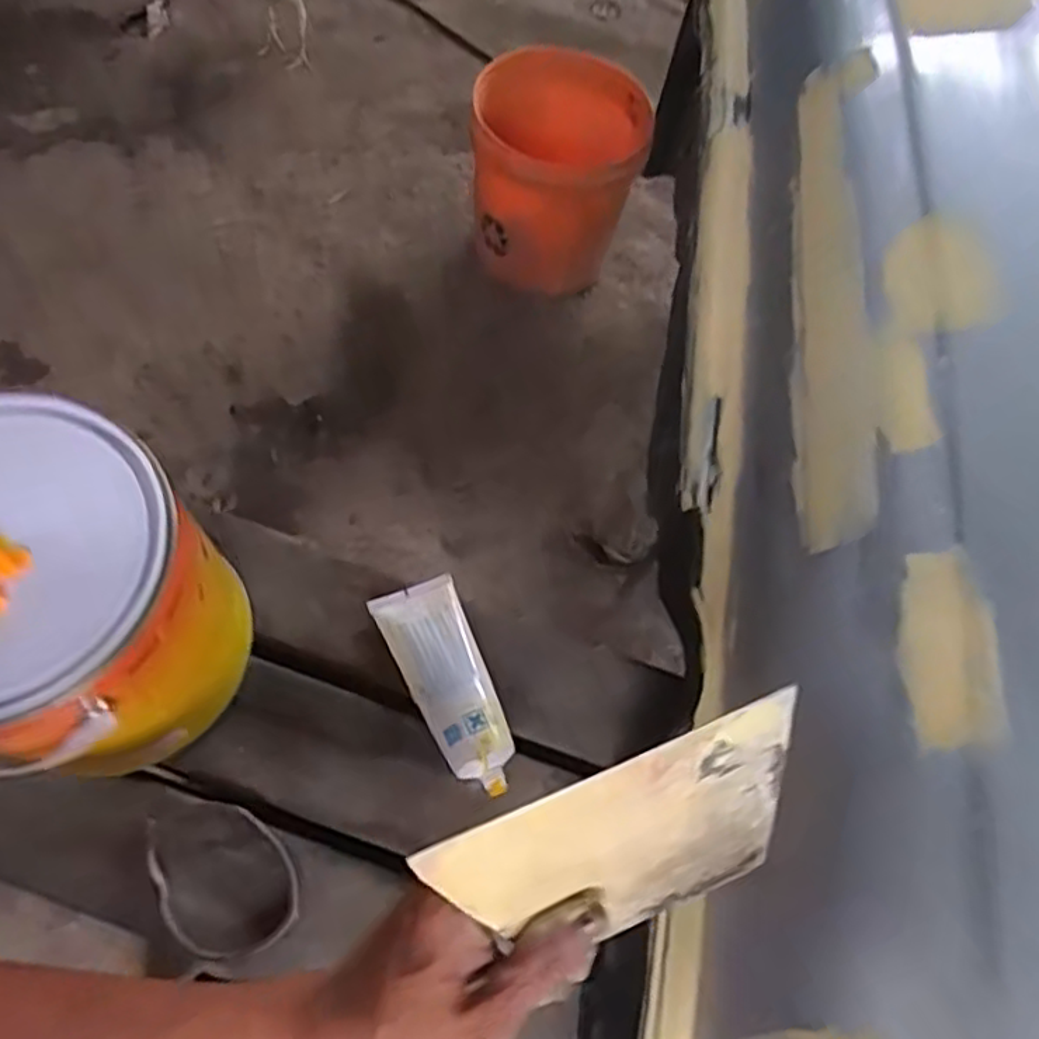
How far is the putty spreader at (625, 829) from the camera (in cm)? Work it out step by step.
Edges: (412, 873), (797, 702)
True size ~ 15.6 cm
Size in pixels = sqrt((797 - 412)**2 + (873 - 702)**2) = 421 px
Focal length ~ 780 px
Depth = focal length * true size / size in pixels = 780 * 15.6 / 421 = 28.9 cm
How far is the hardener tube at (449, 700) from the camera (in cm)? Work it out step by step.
Edges: (409, 587), (493, 797)
True size ~ 14.0 cm
Size in pixels = sqrt((493 - 409)**2 + (797 - 587)**2) = 226 px
Depth = focal length * true size / size in pixels = 780 * 14.0 / 226 = 48.3 cm
